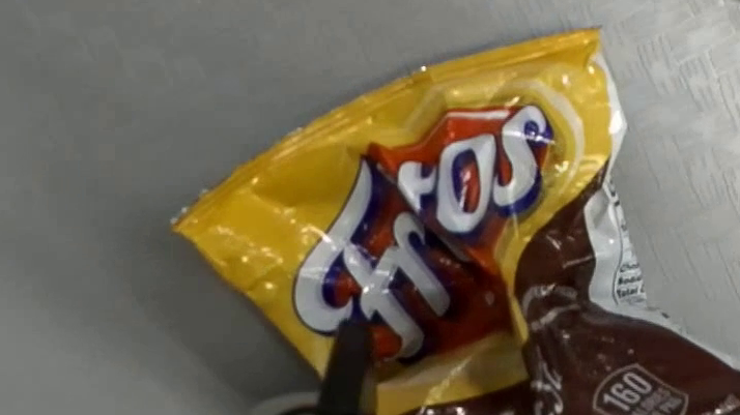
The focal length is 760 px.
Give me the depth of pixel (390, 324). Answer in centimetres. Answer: ~19.4 centimetres.
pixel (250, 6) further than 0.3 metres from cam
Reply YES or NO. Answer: NO.
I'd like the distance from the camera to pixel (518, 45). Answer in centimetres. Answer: ~19.6 centimetres.
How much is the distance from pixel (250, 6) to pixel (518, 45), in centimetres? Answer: ~7.2 centimetres.
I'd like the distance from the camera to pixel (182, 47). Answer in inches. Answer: ~8.3 inches.
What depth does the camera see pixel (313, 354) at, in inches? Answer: ~7.7 inches.
